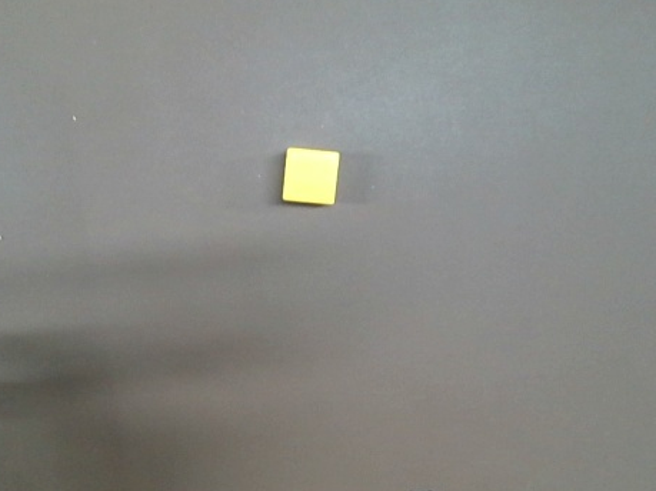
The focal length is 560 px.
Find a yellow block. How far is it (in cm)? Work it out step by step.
Position in the image: (312, 170)
Edge pixels: (284, 173), (337, 179)
Apparent size = sqrt((337 - 284)^2 + (179 - 173)^2) = 53 px
Physical size ≈ 5.1 cm
Depth = focal length * physical size / apparent size = 560 * 5.1 / 53 = 53.9 cm
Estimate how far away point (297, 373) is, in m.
0.626
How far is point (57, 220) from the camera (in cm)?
59.2
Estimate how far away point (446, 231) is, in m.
0.585
